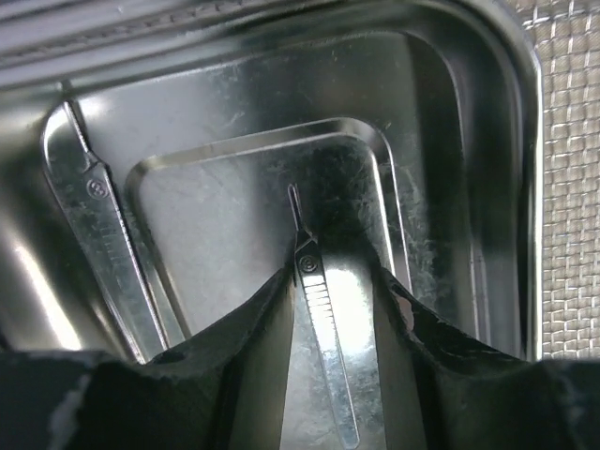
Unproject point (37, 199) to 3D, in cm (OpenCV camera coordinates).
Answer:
(-9.6, -0.9, 15.7)

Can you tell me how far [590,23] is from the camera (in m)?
0.115

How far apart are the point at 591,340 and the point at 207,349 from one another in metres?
0.159

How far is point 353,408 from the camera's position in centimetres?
17.7

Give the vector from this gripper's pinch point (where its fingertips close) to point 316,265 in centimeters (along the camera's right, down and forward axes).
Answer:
(-0.6, -0.4, 0.3)

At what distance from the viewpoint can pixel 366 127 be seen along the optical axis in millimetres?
135

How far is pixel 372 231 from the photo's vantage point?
0.484ft

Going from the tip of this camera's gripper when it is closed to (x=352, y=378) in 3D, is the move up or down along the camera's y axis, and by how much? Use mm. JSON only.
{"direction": "down", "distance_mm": 46}

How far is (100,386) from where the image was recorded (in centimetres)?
3.4

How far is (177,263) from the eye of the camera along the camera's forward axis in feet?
0.532

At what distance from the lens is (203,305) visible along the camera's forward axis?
0.549ft

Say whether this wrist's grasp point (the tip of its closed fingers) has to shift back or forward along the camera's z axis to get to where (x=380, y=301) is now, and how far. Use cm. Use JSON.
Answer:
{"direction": "back", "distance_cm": 3.3}

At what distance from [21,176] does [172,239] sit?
0.056m

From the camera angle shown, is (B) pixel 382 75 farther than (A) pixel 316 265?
No

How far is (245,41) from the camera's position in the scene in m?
0.128

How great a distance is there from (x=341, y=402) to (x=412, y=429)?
0.386ft

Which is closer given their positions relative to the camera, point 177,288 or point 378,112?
point 378,112

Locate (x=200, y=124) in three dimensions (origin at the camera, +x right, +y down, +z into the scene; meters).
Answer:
(-0.033, -0.034, 0.140)

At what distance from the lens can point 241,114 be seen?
13.8 centimetres

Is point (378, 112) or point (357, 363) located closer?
point (378, 112)

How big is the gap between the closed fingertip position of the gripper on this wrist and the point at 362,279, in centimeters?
1.3

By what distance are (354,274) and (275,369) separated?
0.063 metres

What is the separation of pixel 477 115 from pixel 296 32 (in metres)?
0.064

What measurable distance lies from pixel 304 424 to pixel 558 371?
17.3 centimetres

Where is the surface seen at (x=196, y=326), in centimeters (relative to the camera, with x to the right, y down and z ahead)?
(-4.2, 4.2, 17.2)
